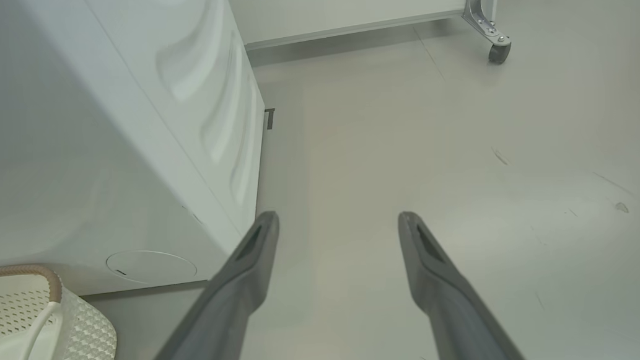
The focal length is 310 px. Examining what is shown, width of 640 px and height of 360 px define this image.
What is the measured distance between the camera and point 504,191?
520 mm

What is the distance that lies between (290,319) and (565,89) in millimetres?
769

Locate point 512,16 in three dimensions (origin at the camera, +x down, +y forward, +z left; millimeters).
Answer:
(-506, 988, -592)

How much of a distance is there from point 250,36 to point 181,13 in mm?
560

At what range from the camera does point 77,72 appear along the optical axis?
20.8 cm

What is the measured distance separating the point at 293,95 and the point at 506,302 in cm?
68.5

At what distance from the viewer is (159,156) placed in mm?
282

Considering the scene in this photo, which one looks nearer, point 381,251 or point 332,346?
point 332,346

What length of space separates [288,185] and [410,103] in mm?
361

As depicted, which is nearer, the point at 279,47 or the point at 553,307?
the point at 553,307

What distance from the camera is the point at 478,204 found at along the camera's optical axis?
50.7 centimetres

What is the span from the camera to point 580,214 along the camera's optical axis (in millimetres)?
464

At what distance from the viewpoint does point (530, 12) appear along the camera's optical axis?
991mm

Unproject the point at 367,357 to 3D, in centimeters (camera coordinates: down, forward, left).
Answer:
(22.5, 36.4, -5.8)

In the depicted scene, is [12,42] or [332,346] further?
[332,346]

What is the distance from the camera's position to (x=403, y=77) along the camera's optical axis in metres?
0.830

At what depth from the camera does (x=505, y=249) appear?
443 millimetres
